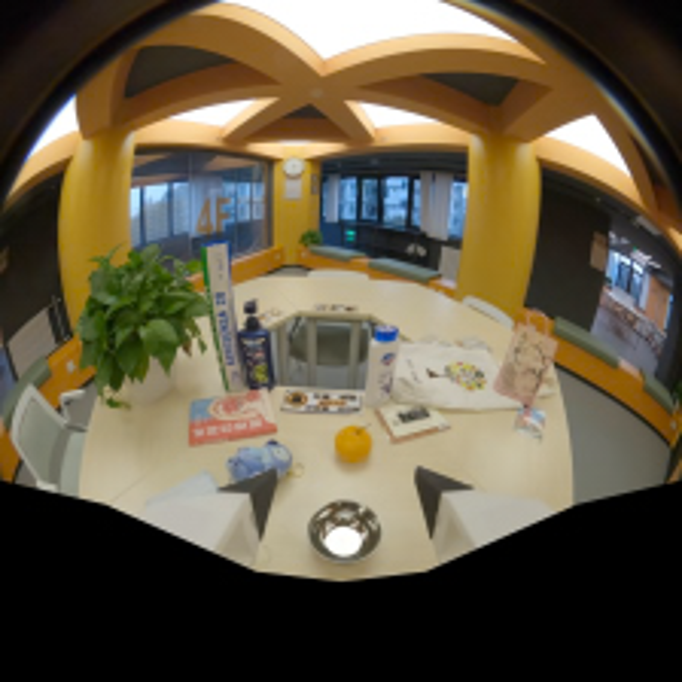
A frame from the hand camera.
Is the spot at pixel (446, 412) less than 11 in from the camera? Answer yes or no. No.
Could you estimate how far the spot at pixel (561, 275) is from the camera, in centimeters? 297.0 cm.
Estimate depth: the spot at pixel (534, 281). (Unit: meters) 3.360 m.
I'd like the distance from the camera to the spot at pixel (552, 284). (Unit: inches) 123.3 in.
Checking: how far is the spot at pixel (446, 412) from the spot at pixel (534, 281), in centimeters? 410.7 cm.
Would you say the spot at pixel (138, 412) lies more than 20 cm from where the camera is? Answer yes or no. Yes.
